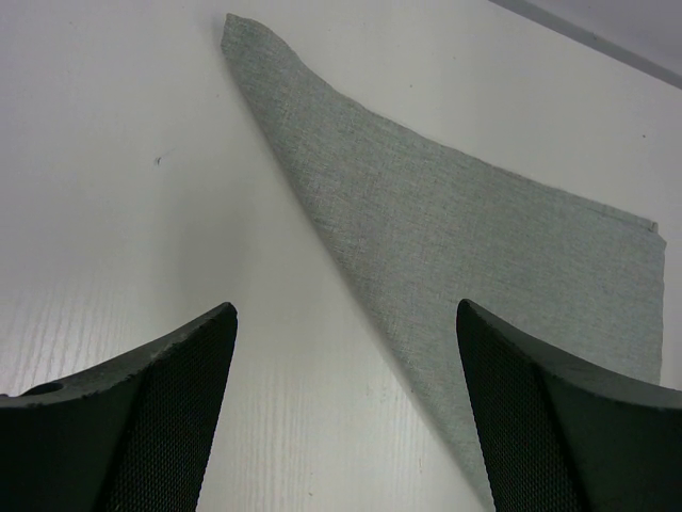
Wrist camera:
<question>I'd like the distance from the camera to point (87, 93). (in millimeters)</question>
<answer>236 millimeters.</answer>
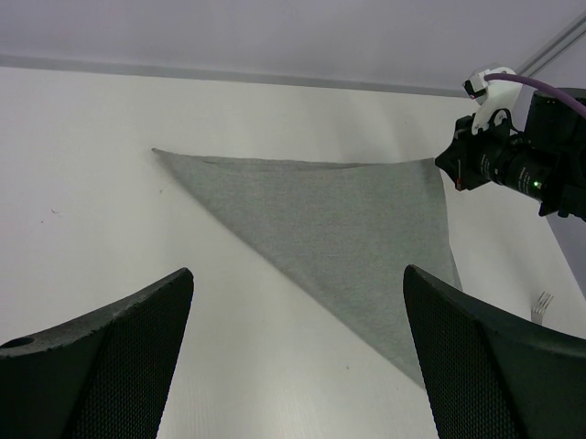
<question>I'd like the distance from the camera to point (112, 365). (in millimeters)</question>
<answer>84 millimeters.</answer>
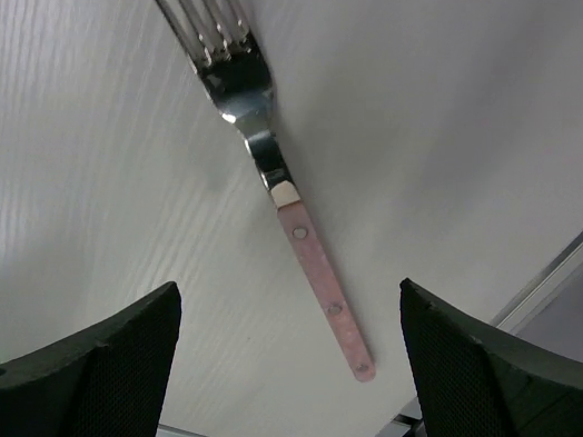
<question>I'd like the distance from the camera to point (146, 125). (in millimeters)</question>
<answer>160 millimeters.</answer>
